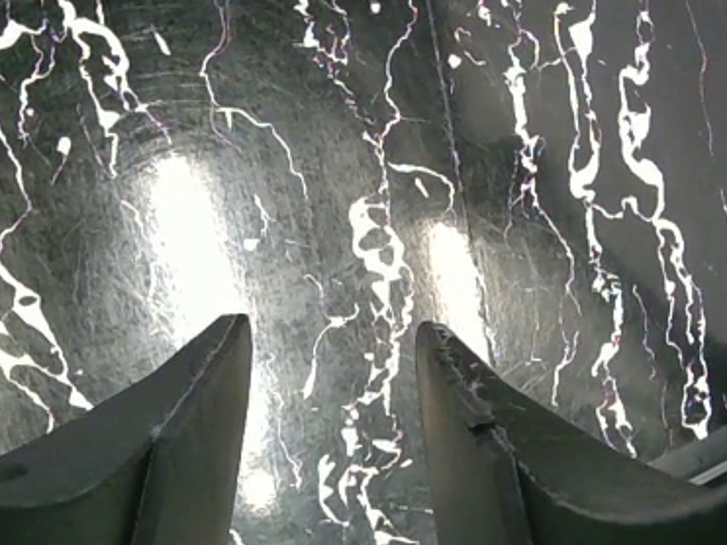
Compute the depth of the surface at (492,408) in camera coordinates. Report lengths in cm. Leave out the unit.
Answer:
10
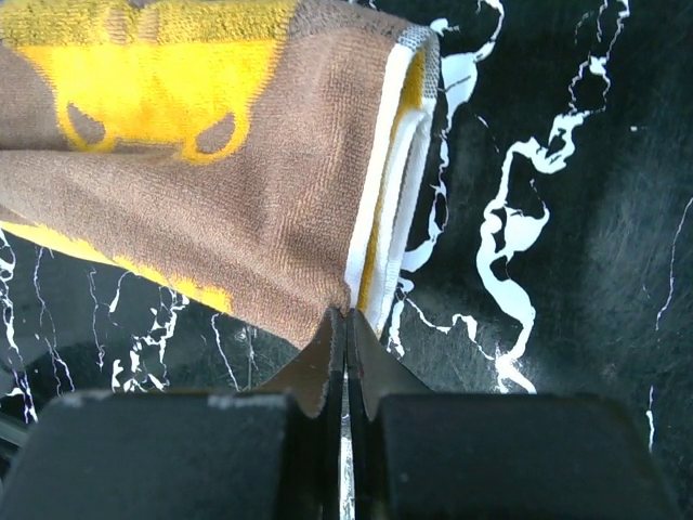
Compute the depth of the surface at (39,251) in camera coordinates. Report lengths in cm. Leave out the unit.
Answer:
27
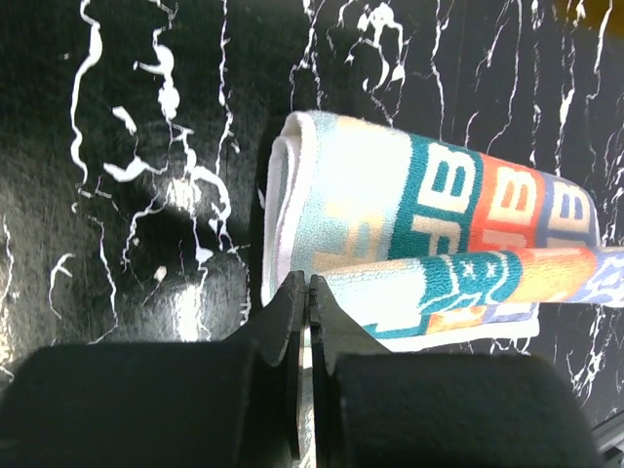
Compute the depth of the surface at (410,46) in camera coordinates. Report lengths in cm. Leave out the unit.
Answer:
22
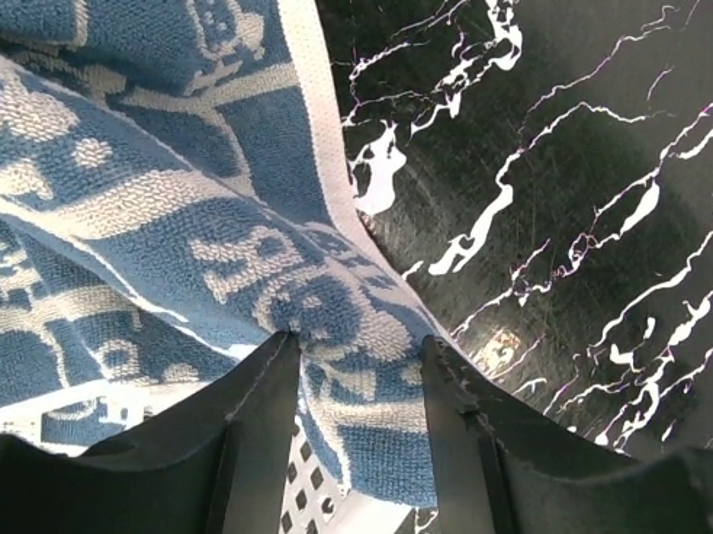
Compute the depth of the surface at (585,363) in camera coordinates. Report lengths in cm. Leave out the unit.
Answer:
29
